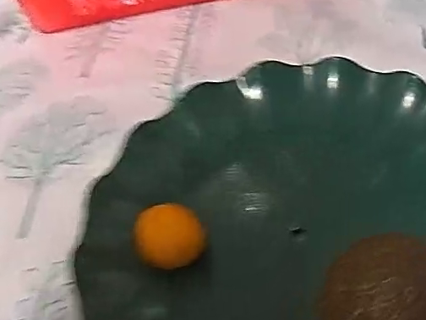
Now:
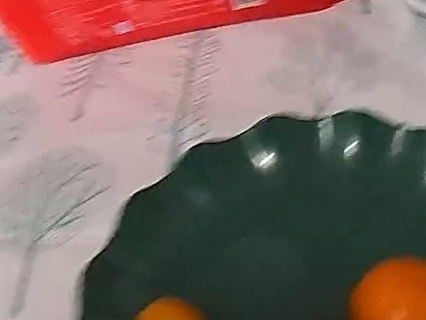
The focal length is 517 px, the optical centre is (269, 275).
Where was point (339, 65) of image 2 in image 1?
[322, 30]
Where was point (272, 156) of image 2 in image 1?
[262, 92]
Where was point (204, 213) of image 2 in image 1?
[200, 142]
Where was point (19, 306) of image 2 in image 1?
[25, 230]
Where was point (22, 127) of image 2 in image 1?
[32, 85]
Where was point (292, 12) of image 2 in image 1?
out of view
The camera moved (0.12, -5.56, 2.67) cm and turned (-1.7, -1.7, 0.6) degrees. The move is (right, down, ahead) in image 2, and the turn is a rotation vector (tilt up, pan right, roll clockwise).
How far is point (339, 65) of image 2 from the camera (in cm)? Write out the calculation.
Same point in image 1: (322, 30)
Lens distortion: too large to triangulate
Depth by eye: about 33.1 cm
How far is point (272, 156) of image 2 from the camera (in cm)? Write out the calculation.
Same point in image 1: (262, 92)
Lens distortion: too large to triangulate
Depth by eye: about 27.8 cm
